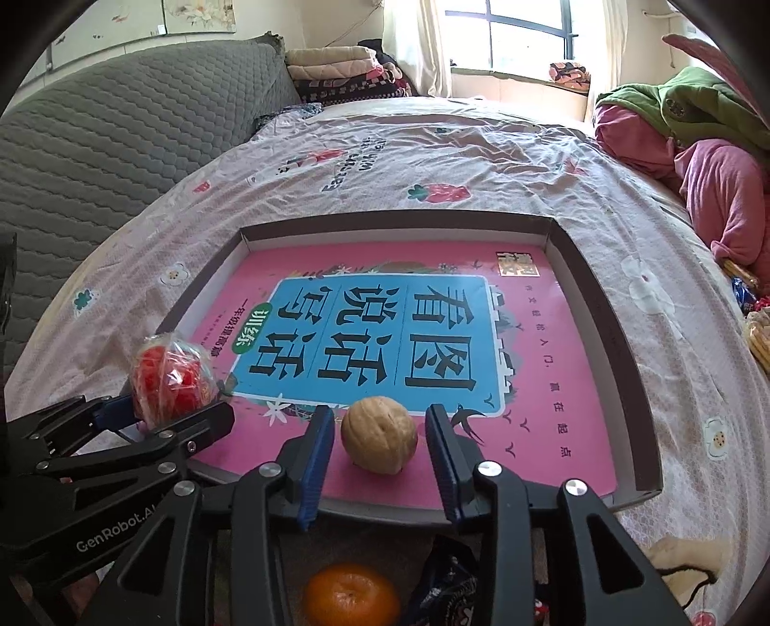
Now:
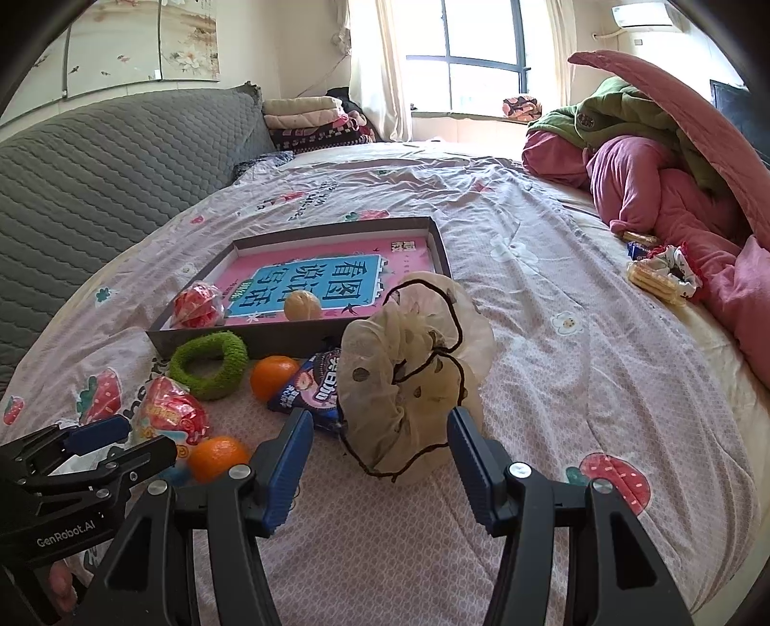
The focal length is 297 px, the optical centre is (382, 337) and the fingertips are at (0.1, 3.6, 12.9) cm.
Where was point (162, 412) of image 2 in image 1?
out of view
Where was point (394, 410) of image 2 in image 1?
out of view
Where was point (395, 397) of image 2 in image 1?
out of view
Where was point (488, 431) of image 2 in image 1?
out of view
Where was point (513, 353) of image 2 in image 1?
[674, 505]
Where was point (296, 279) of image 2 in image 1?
[347, 318]
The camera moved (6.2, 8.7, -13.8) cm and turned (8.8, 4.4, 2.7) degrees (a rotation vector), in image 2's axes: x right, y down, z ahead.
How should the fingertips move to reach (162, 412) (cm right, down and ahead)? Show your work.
Same point in image 1: out of view, so can't triangulate
Depth by eye ≈ 14.5 cm
Right of the camera ≈ -13.9 cm
Down from the camera ≈ 4.8 cm
From the fingertips = (right, down, depth) − fingertips = (-13.9, 4.8, 14.5) − (0.1, 3.6, 12.9) = (-14.0, 1.2, 1.6) cm
Is that point where the fingertips would close? no
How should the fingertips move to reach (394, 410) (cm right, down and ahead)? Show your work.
Same point in image 1: out of view, so can't triangulate
Depth by eye ≈ 15.0 cm
Right of the camera = (x − centre x) × depth / focal length = (394 − 382) × 15.0 / 297 = 0.6 cm
Down from the camera = (y − centre y) × depth / focal length = (410 − 337) × 15.0 / 297 = 3.7 cm
From the fingertips = (right, down, depth) − fingertips = (0.6, 3.7, 15.0) − (0.1, 3.6, 12.9) = (0.5, 0.1, 2.1) cm
Is that point where the fingertips would close? no
